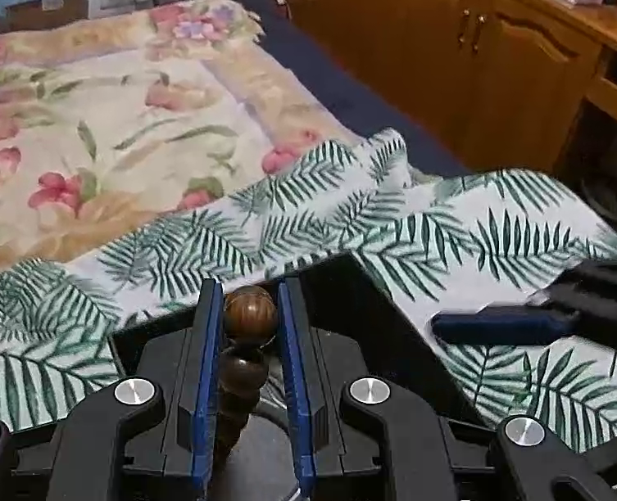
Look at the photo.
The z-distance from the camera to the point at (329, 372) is 9.6 centimeters.
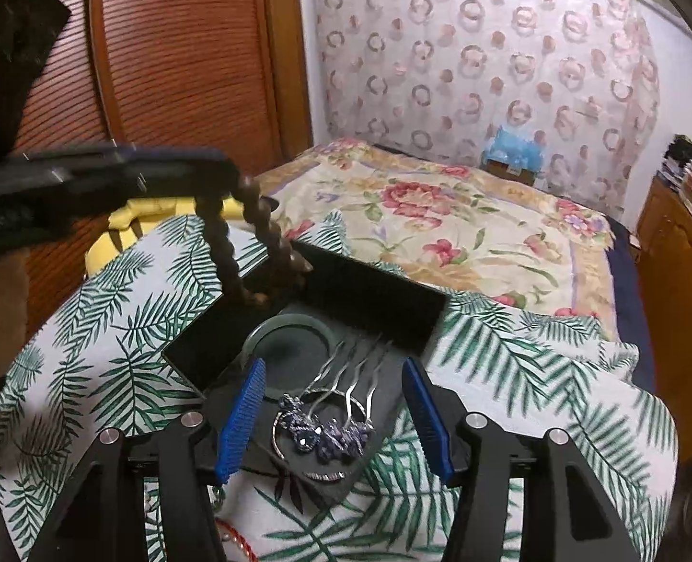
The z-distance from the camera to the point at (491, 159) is 151.1 centimeters.
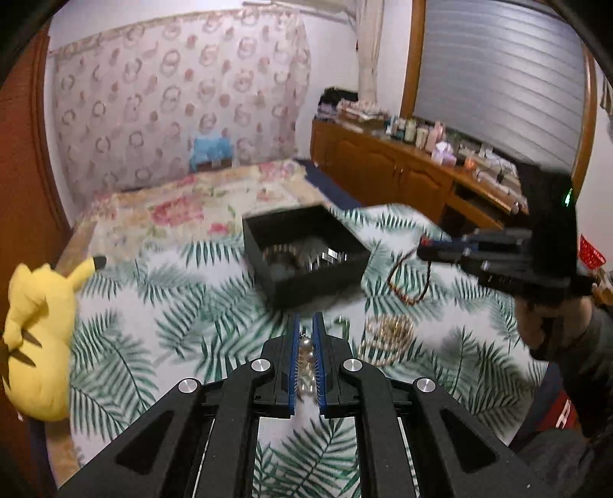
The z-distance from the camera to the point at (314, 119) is 200.8 centimeters.
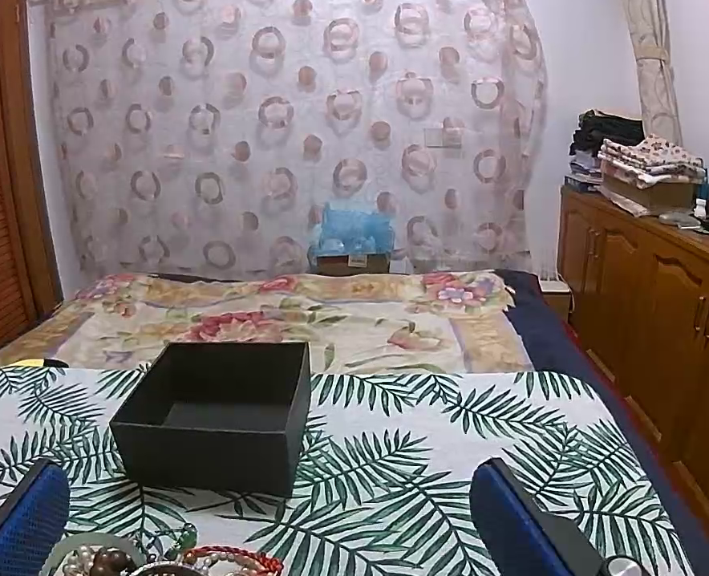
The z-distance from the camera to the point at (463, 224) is 220.8 centimeters.
